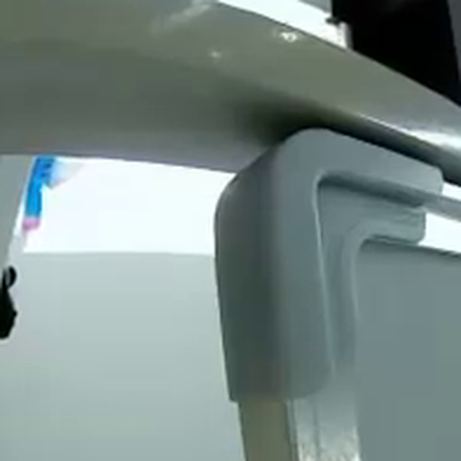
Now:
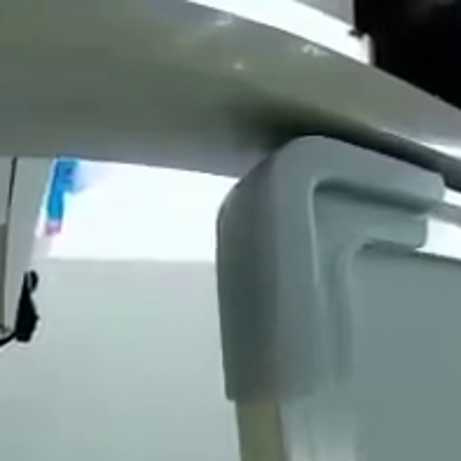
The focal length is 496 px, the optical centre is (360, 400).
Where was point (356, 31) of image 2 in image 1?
[333, 19]
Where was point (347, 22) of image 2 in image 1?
[325, 10]
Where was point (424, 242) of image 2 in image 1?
[423, 235]
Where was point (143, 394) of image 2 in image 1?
[124, 388]
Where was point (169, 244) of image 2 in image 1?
[147, 237]
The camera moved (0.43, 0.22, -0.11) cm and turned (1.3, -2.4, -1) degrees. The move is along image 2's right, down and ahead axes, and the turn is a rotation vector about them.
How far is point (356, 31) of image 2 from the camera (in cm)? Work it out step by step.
Same point in image 1: (333, 19)
Lens distortion: too large to triangulate
Depth by eye ≈ 218.1 cm
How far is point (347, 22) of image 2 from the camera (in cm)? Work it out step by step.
Same point in image 1: (325, 10)
Lens distortion: too large to triangulate
Depth by eye ≈ 214.5 cm
